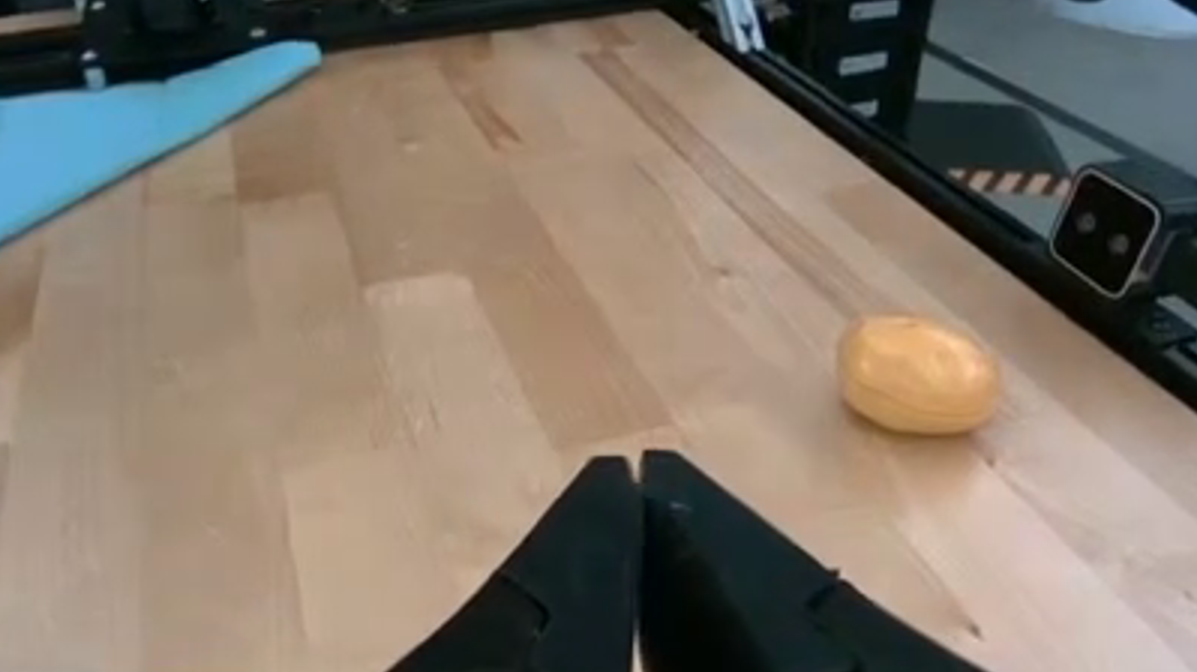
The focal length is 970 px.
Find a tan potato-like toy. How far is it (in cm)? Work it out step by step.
Position in the image: (919, 373)
Edges: (841, 376), (997, 376)
Apparent size = 997 − 841 = 156 px
Actual size ≈ 5.3 cm
Distance = focal length × actual size / apparent size = 970 × 5.3 / 156 = 33.0 cm
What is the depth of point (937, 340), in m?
0.342
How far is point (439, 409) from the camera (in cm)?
36.8
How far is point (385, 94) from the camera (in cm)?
61.7
